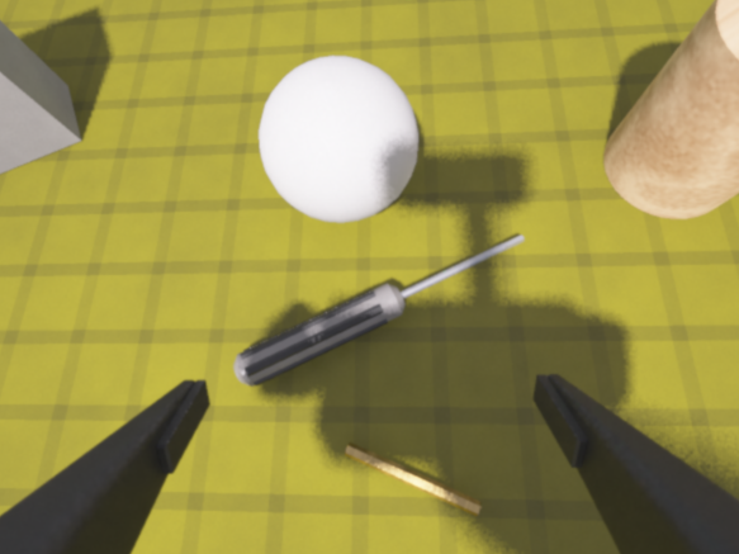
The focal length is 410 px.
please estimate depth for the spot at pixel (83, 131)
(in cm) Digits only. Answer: 23.0
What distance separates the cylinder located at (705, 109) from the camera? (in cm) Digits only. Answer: 13.8
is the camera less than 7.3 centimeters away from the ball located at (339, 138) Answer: No
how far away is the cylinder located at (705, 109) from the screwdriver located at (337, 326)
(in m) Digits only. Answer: 0.152
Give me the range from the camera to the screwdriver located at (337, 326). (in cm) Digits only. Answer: 16.8
